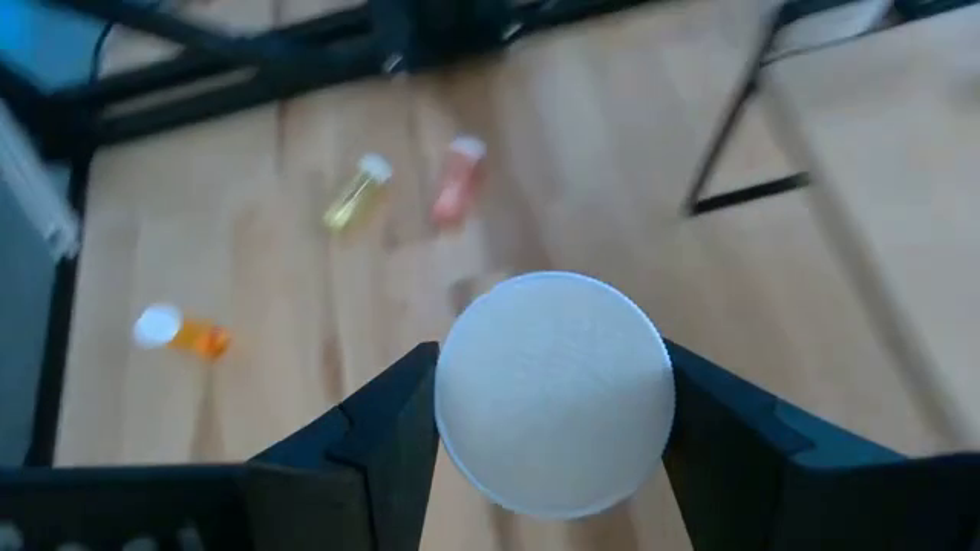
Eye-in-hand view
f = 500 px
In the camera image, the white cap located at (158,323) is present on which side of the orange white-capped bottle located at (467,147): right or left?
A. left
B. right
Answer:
A
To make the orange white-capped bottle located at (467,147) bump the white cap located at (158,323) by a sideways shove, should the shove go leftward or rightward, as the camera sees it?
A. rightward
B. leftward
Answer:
B
